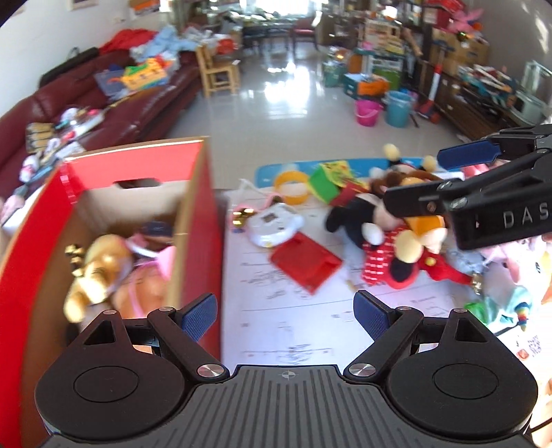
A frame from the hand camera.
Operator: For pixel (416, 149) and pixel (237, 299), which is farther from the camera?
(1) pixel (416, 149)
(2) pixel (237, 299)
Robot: (1)
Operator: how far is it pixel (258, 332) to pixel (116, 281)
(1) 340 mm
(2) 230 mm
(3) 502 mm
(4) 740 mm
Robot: (2)
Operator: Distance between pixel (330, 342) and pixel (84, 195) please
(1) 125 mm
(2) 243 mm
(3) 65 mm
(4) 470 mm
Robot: (4)
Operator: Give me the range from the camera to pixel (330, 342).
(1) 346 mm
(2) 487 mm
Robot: (1)
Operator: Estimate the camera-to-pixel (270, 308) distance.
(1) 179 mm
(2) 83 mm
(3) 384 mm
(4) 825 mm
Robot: (3)
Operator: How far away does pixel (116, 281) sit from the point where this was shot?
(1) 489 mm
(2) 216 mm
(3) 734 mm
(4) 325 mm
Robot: (4)
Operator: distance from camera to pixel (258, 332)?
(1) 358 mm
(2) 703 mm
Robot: (1)
